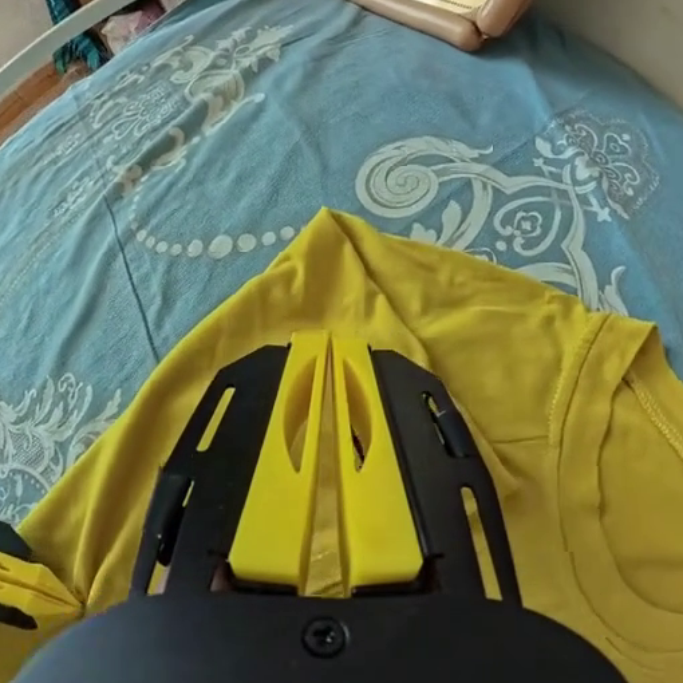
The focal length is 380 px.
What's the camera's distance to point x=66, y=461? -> around 23cm
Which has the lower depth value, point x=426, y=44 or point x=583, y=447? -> point x=583, y=447
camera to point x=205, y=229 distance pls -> around 28cm
